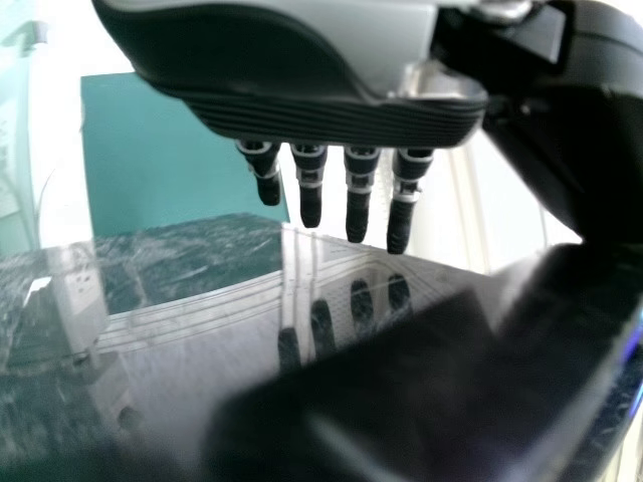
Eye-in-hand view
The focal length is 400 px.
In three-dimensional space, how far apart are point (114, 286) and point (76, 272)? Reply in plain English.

About 2.1 inches, straight-line.

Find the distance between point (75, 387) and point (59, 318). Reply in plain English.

The distance is about 2.6 inches.

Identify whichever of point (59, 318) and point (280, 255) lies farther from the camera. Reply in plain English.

The more distant is point (280, 255).

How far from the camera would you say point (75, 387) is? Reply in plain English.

Roughly 4.1 inches from the viewpoint.

